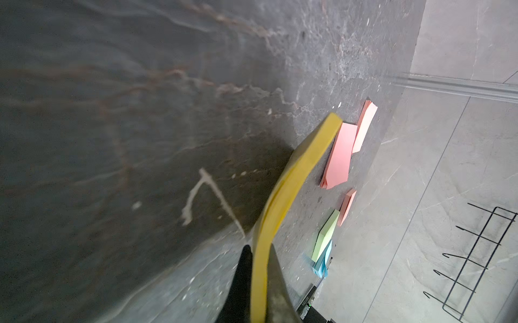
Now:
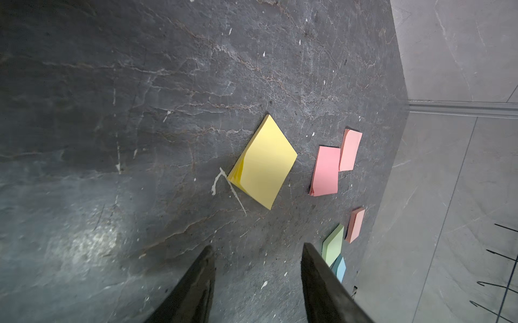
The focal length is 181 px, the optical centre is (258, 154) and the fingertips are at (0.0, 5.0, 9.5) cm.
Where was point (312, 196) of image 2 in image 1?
[324, 189]
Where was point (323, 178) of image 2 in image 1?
[337, 165]
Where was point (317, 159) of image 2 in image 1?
[336, 141]
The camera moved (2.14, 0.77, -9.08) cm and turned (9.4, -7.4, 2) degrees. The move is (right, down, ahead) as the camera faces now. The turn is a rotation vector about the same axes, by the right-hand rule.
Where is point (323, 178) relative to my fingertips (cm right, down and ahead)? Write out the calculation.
In image 1: (337, 165)
Lens distortion: small
Corrected for the turn = (337, 165) rotated by (-9.4, 7.4, -2) degrees = (370, 194)
Parallax in x = 370 - 323 = 47 px
Pixels from centre = 370 - 258 = 112 px
Depth = (focal length * move right - pixels from centre * move ahead) / parallax = (181 * 2.14 - 112 * (-9.08)) / 47 = (387.34 - (-1016.96)) / 47 = 1404.3 / 47 = 29.9 cm
Right of the camera ~ 10.9 cm
Down from the camera ~ 3.7 cm
Offset = (right, down, depth) - fingertips = (10.9, 3.7, 29.9) - (0.0, 5.0, 9.5) = (10.9, -1.3, 20.4) cm
Between the fingers? no
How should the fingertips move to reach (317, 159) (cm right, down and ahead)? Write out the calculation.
In image 1: (336, 141)
Lens distortion: small
Corrected for the turn = (336, 141) rotated by (-9.4, 7.4, -2) degrees = (366, 168)
Parallax in x = 366 - 317 = 49 px
Pixels from centre = 366 - 258 = 108 px
Depth = (focal length * move right - pixels from centre * move ahead) / parallax = (181 * 2.14 - 108 * (-9.08)) / 49 = (387.34 - (-980.64)) / 49 = 1367.98 / 49 = 27.9 cm
Right of the camera = (x - centre x) * depth / focal length = (317 - 258) * 27.9 / 181 = 9.1 cm
Down from the camera = (y - centre y) * depth / focal length = (159 - 154) * 27.9 / 181 = 0.8 cm
Offset = (right, down, depth) - fingertips = (9.1, 0.8, 27.9) - (0.0, 5.0, 9.5) = (9.1, -4.2, 18.4) cm
Between the fingers? no
